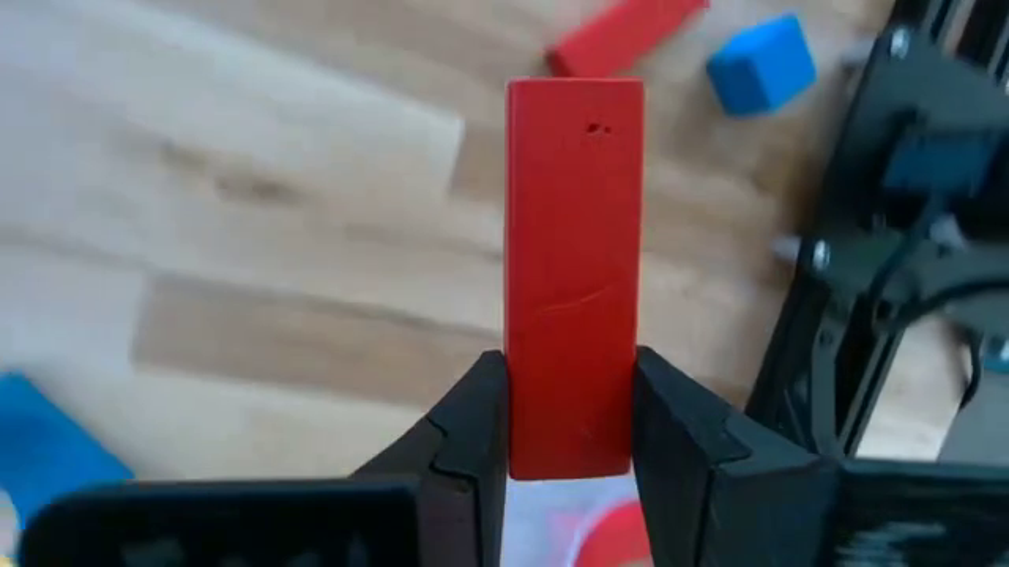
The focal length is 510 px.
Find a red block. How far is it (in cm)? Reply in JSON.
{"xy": [573, 237], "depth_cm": 8.9}
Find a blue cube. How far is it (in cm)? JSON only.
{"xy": [762, 70], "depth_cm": 22.4}
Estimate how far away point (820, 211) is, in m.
0.255
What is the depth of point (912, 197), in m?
0.236
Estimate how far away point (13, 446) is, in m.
0.179
